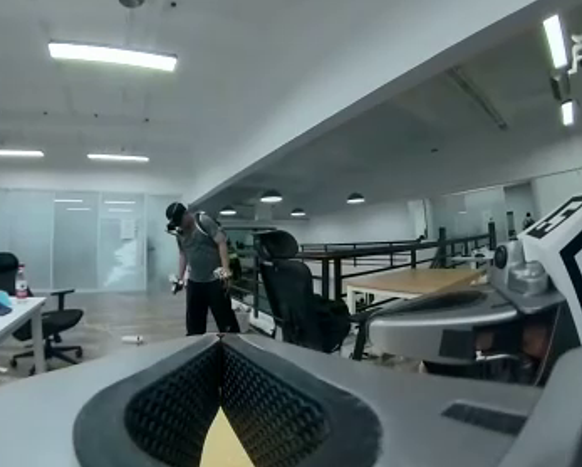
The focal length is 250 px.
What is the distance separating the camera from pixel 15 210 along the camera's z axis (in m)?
3.39

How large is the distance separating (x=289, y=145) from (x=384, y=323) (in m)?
2.70

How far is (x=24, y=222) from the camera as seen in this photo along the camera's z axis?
3517 millimetres

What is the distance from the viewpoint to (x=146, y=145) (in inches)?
204.90

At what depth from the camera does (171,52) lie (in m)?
2.65

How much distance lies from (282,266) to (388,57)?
1.63 metres

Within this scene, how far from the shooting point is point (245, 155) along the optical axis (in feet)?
11.10

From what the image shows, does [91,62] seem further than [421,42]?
Yes

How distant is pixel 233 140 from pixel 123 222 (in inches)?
133.76

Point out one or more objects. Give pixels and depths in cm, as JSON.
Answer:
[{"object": "person", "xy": [198, 267], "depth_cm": 230.6}]

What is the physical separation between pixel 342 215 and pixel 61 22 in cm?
824.9

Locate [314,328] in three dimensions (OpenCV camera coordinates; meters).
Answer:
(0.125, 0.462, 1.246)

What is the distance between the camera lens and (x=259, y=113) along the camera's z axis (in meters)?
3.05

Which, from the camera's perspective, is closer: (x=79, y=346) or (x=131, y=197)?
(x=79, y=346)

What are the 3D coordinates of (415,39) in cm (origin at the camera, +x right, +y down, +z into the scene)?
(90.7, -124.3, 143.0)

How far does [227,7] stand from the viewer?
2.14 m

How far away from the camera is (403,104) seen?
445.6cm

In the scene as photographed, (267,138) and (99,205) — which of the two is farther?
(99,205)
